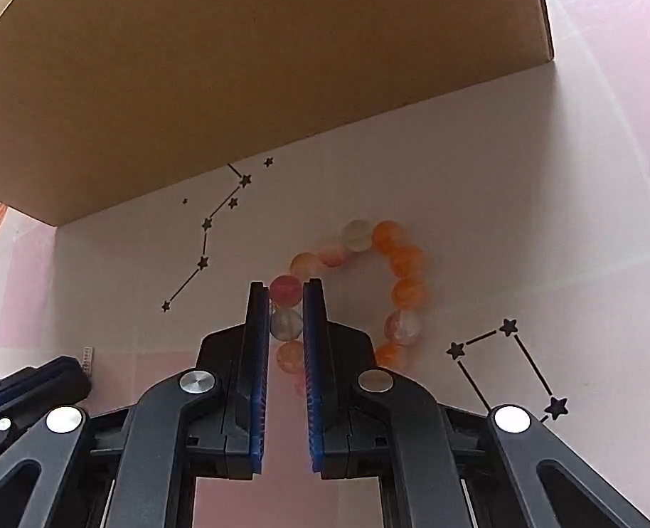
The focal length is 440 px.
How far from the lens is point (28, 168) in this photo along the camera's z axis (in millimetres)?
234

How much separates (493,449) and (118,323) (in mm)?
244

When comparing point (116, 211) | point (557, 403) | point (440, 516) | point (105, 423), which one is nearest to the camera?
point (440, 516)

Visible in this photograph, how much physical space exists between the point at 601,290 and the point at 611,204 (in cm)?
3.3

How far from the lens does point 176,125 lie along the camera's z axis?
8.13 inches

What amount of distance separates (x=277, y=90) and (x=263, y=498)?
0.603 ft

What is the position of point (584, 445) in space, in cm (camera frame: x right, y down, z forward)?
(9.0, 6.6, 12.2)

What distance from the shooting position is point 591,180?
0.144 meters

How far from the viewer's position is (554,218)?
0.488ft

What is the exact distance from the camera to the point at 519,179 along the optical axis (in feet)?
0.523

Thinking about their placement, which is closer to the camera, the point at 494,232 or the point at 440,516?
the point at 440,516

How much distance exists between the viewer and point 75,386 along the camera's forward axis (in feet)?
0.744

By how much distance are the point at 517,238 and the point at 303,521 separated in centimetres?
14.2

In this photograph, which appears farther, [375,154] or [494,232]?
[375,154]

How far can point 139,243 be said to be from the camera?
26.5cm

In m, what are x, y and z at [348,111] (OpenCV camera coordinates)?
(0.012, -0.073, 0.200)

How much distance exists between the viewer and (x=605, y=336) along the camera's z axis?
0.129m

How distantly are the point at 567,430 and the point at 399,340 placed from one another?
0.242ft

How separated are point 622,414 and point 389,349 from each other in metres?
0.094

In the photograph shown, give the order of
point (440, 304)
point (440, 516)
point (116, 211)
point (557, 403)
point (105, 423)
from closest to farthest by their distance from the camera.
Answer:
point (440, 516) < point (105, 423) < point (557, 403) < point (440, 304) < point (116, 211)

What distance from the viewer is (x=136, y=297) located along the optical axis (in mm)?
252

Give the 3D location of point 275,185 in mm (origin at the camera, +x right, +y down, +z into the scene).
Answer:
(-25, -40, 221)
